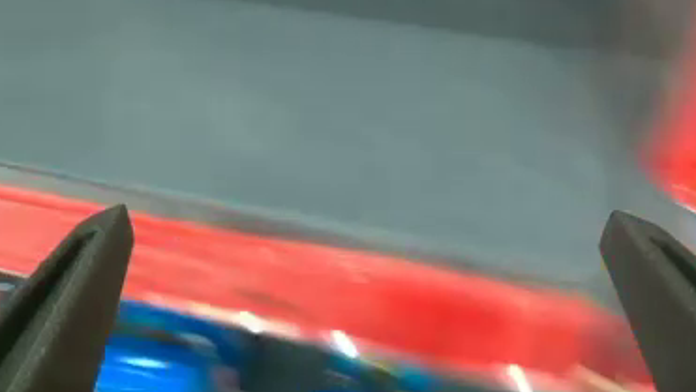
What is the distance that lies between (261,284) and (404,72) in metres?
0.109

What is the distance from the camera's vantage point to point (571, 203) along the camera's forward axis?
0.220 metres

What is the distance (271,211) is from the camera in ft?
0.722

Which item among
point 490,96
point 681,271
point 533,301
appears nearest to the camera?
point 681,271

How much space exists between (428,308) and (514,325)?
0.099ft

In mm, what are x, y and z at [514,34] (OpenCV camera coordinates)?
(74, -71, 281)

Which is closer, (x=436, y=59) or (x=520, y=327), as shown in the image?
(x=520, y=327)

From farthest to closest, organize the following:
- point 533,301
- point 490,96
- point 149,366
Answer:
point 149,366 > point 490,96 > point 533,301

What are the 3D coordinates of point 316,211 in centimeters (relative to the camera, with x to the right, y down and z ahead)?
(-1.2, 0.6, 22.0)

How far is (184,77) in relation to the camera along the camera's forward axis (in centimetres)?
26.7

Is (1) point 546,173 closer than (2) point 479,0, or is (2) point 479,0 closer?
(1) point 546,173

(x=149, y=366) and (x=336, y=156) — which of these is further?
(x=149, y=366)

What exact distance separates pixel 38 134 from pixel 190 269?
8.5cm

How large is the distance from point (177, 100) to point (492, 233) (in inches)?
5.48

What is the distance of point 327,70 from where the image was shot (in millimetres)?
268

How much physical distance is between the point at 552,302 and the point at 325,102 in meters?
0.118

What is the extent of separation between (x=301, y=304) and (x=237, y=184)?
5.1cm

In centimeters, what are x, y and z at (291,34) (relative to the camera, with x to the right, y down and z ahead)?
(-2.6, -7.3, 28.5)

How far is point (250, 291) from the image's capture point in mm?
231

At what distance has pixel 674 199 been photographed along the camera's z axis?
8.62 inches

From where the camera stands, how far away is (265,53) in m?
0.276

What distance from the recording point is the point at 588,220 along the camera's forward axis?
0.706 feet

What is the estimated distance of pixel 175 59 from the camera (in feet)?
0.904
